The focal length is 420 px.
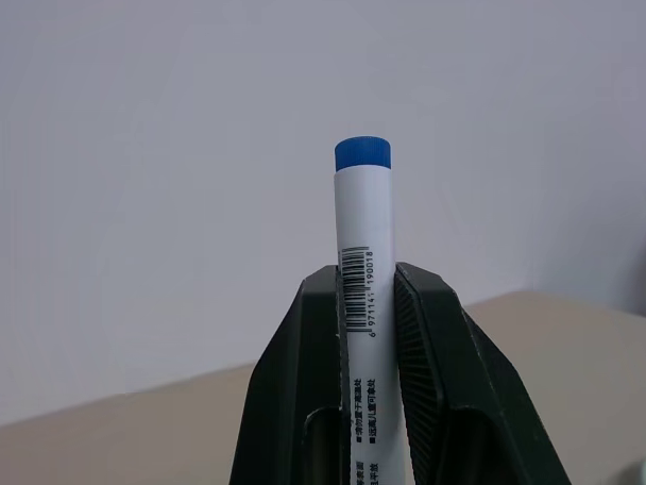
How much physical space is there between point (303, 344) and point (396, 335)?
29mm

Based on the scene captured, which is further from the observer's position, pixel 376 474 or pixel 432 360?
pixel 376 474

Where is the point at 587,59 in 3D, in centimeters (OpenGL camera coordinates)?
(51.1, 35.6, -79.1)

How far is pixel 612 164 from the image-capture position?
0.843m

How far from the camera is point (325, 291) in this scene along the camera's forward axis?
77mm

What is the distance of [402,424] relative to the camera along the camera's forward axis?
8.8cm

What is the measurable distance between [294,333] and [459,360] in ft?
0.086

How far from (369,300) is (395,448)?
0.103 ft

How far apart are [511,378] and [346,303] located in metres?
0.036

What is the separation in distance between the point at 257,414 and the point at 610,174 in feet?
3.297

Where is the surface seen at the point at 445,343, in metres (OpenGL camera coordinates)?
(0.019, -0.016, -0.065)

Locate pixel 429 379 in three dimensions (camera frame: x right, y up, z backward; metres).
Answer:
(0.016, -0.020, -0.062)

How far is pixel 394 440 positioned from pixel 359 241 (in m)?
0.042

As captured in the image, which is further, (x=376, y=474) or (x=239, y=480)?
(x=376, y=474)

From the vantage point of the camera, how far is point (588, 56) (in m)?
0.792

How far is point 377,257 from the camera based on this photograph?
90mm

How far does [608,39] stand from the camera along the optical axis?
800 millimetres

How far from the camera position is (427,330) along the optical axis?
68 mm

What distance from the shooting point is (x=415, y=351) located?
0.069m

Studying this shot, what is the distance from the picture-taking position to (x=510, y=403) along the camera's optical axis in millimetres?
59
